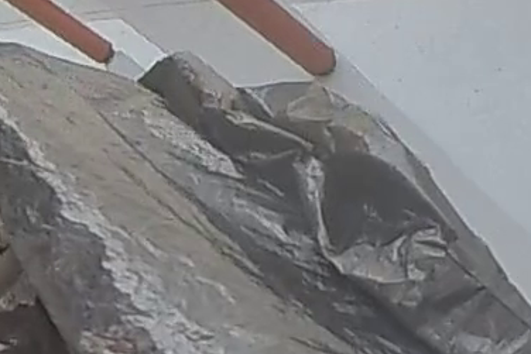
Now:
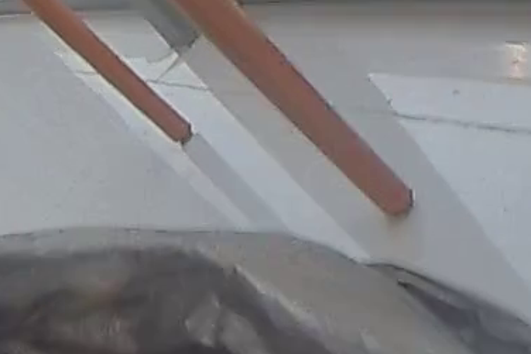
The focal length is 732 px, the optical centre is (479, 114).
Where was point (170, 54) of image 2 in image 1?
out of view
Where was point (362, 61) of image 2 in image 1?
out of view
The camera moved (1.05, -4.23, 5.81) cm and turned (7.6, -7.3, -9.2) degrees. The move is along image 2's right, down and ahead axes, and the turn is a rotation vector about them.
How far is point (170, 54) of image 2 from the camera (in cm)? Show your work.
Match in image 1: out of view, so can't triangulate
Depth by eye: about 94.5 cm
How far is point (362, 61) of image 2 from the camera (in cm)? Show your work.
Match in image 1: out of view, so can't triangulate
Depth by eye: about 70.4 cm
